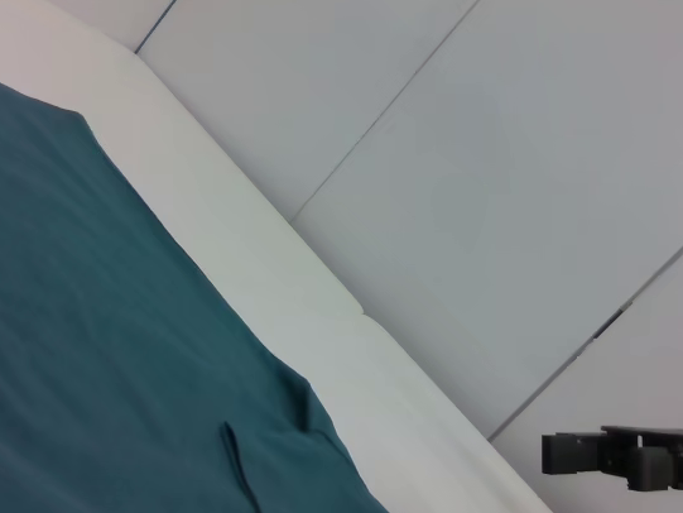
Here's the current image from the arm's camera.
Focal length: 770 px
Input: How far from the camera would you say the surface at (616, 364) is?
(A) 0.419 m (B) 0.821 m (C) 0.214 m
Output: B
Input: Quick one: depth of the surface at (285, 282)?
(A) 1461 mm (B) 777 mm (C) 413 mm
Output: B
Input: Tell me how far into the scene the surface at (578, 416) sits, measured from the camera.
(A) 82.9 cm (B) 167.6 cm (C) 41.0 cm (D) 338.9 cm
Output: A
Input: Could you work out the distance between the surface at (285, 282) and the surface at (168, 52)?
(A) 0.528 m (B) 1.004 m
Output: A
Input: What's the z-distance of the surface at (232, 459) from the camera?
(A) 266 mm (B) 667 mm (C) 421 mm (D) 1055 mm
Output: C
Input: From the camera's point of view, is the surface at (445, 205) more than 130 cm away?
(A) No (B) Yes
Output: A
